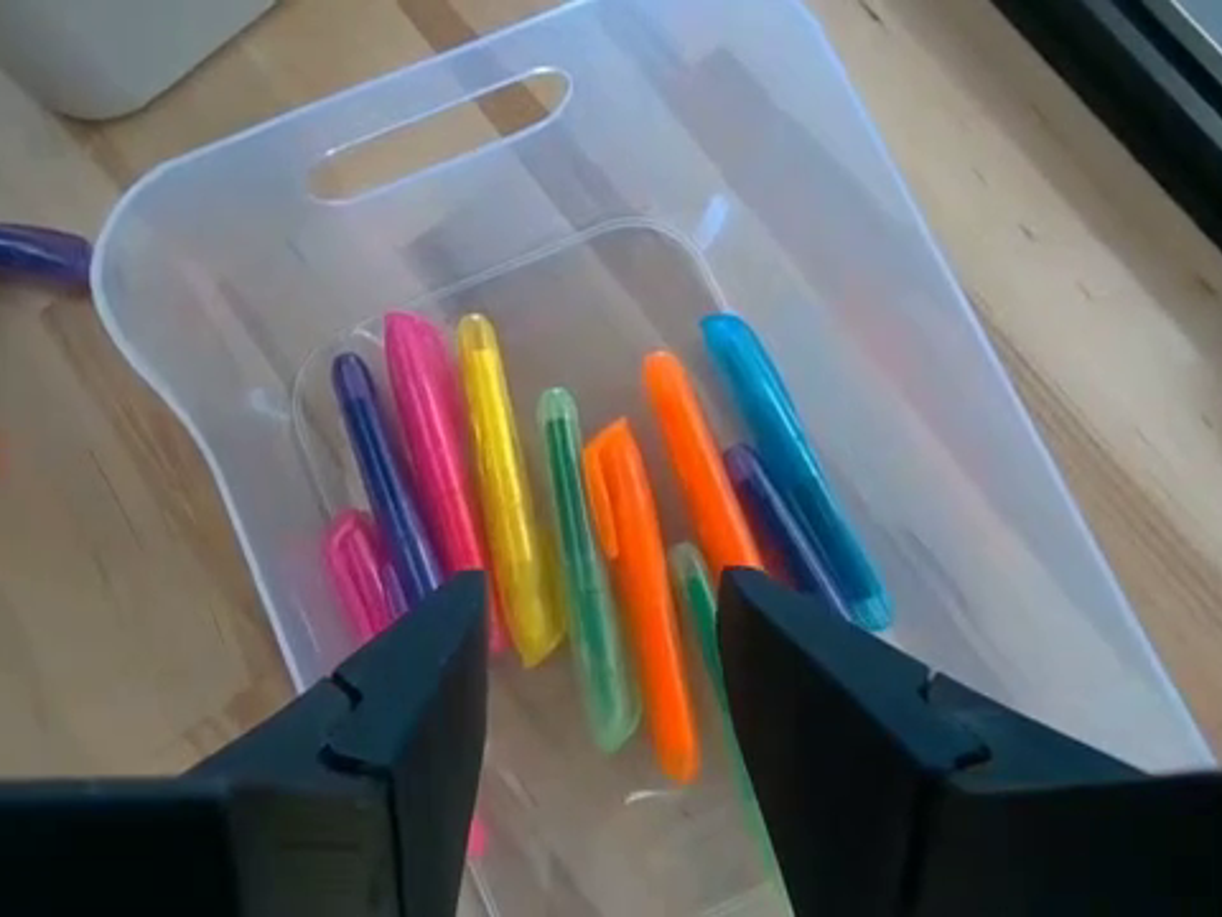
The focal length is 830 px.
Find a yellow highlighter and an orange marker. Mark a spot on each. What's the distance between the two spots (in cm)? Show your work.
Yellow highlighter: at (500, 459), depth ≈ 20.5 cm
Orange marker: at (612, 462), depth ≈ 19.9 cm
Gap in the image plane ≈ 2.7 cm
Depth gap = 20.5 - 19.9 = 0.6 cm
Total distance = √(gap in the image plane² + depth gap²) = √(2.7² + 0.6²) = 2.8 cm
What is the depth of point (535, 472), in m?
0.21
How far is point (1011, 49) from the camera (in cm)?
23.2
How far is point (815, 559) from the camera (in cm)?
20.3
